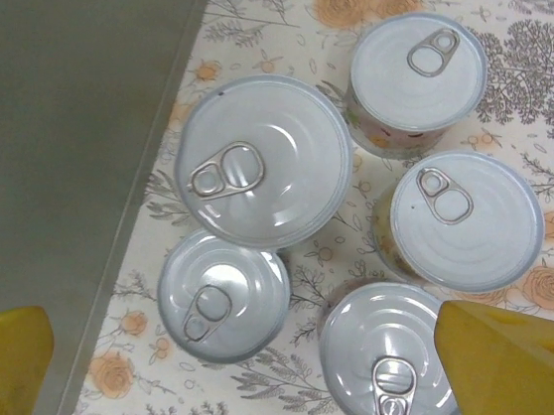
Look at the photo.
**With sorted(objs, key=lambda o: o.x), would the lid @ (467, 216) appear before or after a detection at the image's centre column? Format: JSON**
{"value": "after"}

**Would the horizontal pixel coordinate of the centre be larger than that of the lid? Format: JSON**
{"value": "no"}

